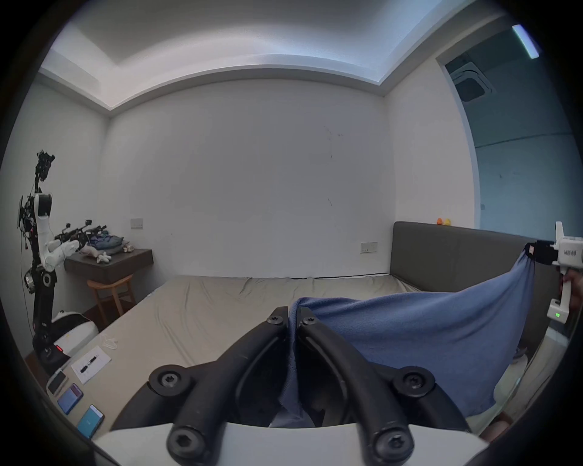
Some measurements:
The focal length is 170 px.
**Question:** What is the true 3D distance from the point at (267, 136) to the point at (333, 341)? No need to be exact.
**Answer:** 149 cm

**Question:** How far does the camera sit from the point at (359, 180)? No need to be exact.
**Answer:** 139 cm

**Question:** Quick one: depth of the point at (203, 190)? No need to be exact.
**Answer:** 127 cm

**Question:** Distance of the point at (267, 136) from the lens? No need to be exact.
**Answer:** 127 cm

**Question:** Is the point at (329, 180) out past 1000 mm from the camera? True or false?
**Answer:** true

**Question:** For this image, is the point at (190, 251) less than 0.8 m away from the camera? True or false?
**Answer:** false

